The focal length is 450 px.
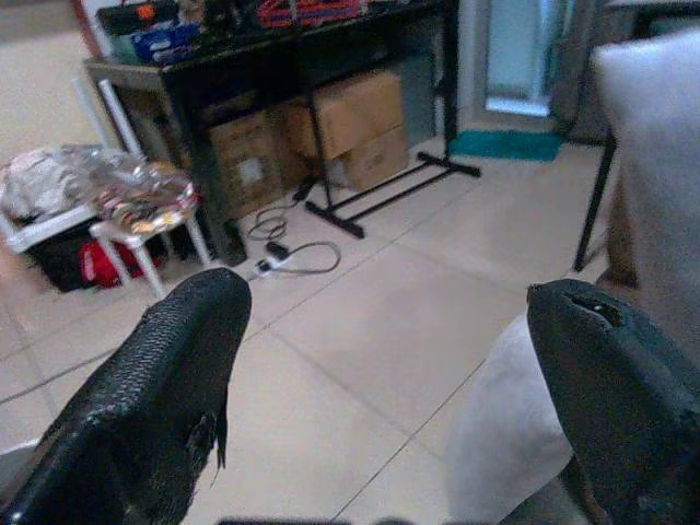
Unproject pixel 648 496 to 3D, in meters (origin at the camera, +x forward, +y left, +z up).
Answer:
(0.064, -0.041, -0.033)

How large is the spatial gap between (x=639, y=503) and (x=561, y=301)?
1.30 inches

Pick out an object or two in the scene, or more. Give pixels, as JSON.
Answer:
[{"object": "cable", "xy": [290, 257]}, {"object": "dark bench", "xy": [275, 45]}]

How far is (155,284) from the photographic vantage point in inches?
56.74

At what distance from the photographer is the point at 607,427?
0.244 feet

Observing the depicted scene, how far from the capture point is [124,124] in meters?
1.50

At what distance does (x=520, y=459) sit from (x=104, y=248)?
4.628 ft

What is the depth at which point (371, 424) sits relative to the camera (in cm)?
100.2

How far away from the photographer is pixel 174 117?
1282 millimetres

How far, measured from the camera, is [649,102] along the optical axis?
0.32 meters

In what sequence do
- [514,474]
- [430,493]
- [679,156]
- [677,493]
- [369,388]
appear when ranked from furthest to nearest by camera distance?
1. [369,388]
2. [430,493]
3. [514,474]
4. [679,156]
5. [677,493]

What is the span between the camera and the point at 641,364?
0.228ft

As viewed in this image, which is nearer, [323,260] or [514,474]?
[514,474]

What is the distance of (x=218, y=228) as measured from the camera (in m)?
1.50

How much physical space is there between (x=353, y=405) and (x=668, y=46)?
90.4 cm

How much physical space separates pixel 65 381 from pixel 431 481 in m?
1.02

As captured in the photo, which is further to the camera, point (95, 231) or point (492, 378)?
point (95, 231)

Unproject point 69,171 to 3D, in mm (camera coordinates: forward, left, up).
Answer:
(1496, 986, 314)
